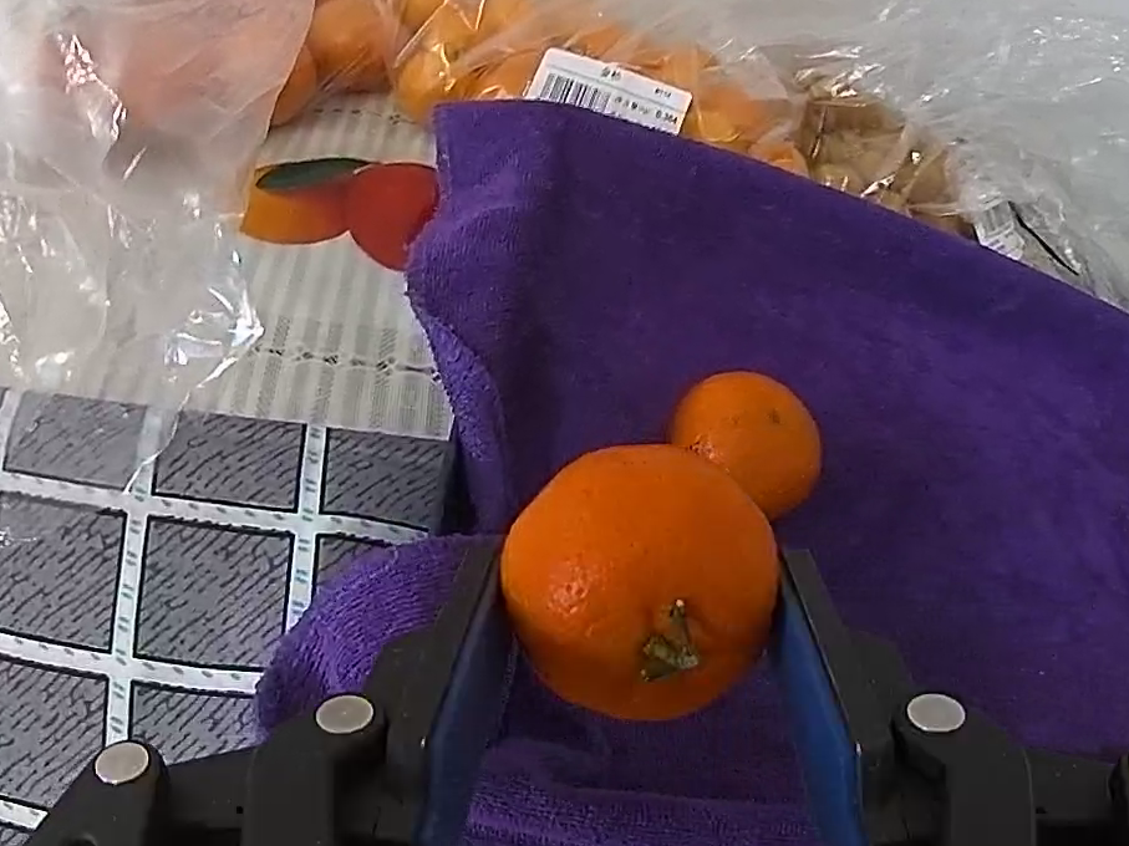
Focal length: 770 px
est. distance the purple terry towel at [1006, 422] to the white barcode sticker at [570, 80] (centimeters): 20.4
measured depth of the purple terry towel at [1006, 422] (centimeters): 26.5
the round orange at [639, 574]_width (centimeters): 3.9
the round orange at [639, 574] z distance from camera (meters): 0.095
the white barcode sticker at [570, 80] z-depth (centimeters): 26.1
